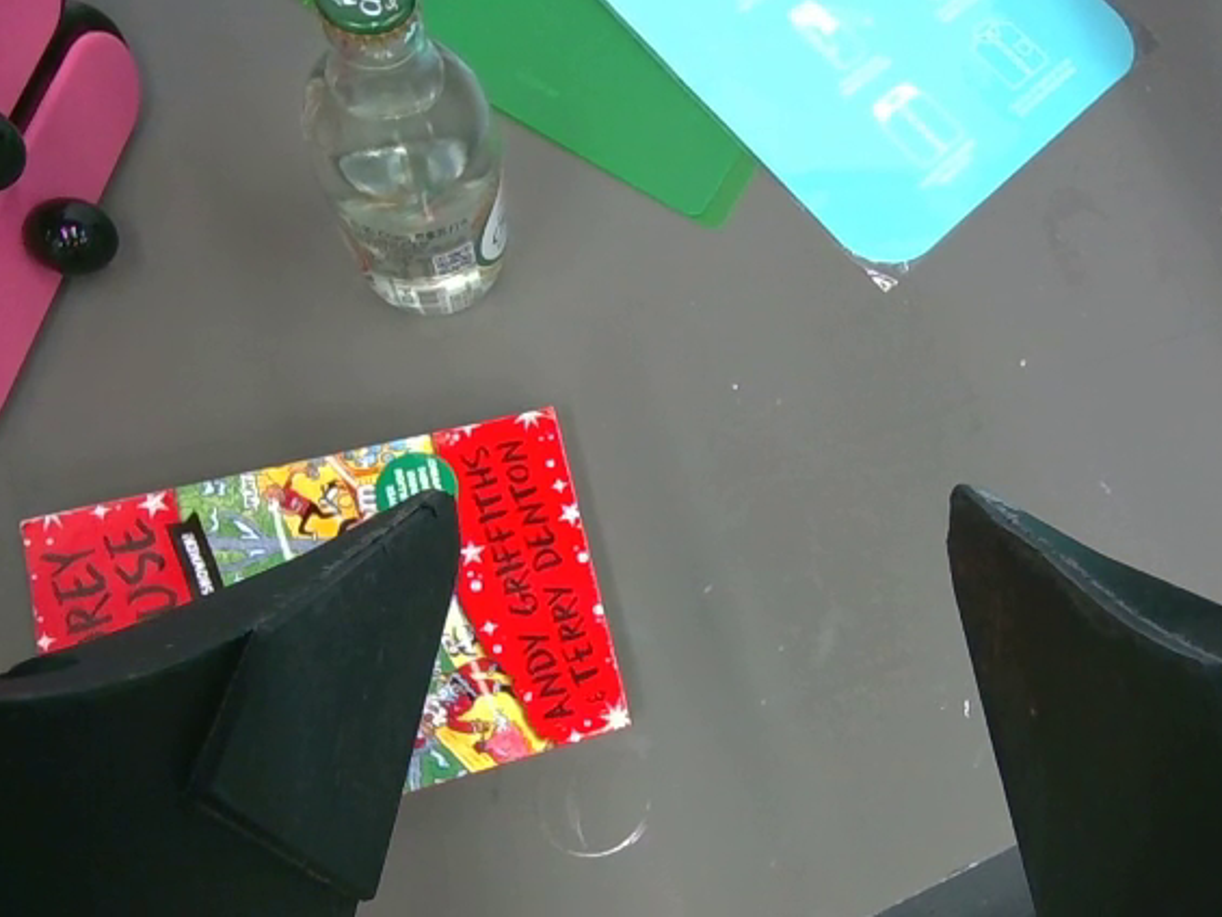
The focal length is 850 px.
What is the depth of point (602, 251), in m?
0.402
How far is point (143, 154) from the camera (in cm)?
37.8
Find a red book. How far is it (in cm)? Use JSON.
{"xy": [526, 678], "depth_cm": 32.0}
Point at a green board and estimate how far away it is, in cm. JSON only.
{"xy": [561, 63], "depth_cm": 42.7}
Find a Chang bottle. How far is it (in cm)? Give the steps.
Location: (396, 115)
Edges: (316, 162), (486, 105)
Apparent size = sqrt((486 - 316)^2 + (162 - 105)^2) = 179 px
Real size ≈ 5.9 cm
Distance from the camera = focal length * real size / apparent size = 850 * 5.9 / 179 = 28.0 cm
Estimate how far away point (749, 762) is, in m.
0.344
